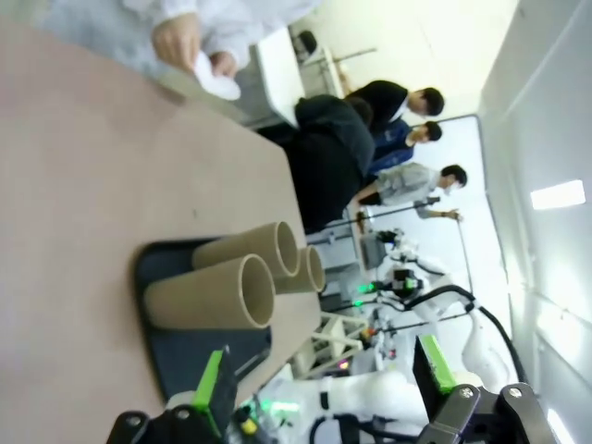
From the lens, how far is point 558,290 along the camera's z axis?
2867 millimetres

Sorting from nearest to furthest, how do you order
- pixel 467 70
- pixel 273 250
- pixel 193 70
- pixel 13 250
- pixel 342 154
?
pixel 13 250, pixel 273 250, pixel 193 70, pixel 342 154, pixel 467 70

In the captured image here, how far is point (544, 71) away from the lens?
225.3 cm

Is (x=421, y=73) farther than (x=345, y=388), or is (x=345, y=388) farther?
(x=421, y=73)

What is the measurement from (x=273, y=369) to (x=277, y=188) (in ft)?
1.661

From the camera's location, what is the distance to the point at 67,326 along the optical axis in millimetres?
294

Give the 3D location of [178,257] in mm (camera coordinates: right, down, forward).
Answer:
(-181, 47, 498)

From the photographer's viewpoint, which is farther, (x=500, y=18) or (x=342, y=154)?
(x=500, y=18)

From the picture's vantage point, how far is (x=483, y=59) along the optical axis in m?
3.018

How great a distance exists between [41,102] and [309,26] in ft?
10.930

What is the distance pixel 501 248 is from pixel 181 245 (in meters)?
4.321

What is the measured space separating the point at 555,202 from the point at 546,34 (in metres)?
1.638

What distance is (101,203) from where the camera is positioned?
37.7 cm

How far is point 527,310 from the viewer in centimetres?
370.5

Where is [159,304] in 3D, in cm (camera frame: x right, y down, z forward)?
(-17.3, 9.8, 39.7)

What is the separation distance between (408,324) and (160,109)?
100.76 inches

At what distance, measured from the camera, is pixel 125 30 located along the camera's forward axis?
0.514 metres

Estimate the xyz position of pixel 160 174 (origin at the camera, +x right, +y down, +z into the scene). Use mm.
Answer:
(-213, -83, 499)

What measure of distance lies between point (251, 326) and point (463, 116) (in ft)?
12.687

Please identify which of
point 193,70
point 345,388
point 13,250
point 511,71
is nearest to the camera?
point 13,250

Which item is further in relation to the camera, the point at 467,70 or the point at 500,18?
the point at 467,70

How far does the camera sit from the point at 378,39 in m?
3.049

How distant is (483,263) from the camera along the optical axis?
3729 millimetres
